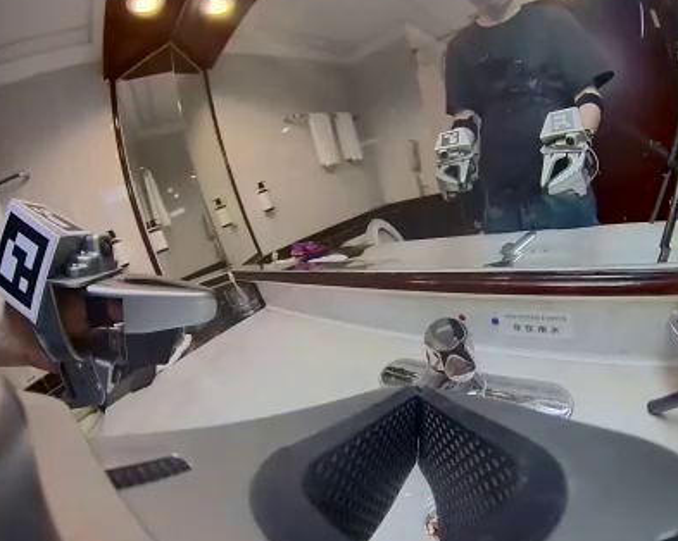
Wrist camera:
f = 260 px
How far is it from the spot at pixel (409, 447) over to the faucet at (454, 357)? Use a full sentence.
=> A straight line from the spot at pixel (409, 447) to the faucet at (454, 357) would be 18.4 cm long.
Which object lies further away from the lens, the faucet at (454, 357) or the spot at pixel (409, 447)? Use a full sentence.
=> Between the faucet at (454, 357) and the spot at pixel (409, 447), the one lying at greater depth is the faucet at (454, 357).
Estimate, in the real 3D scene, the distance from the spot at pixel (287, 317) to the spot at pixel (521, 283). Use a full sentence.
=> The distance from the spot at pixel (287, 317) to the spot at pixel (521, 283) is 63.9 cm.
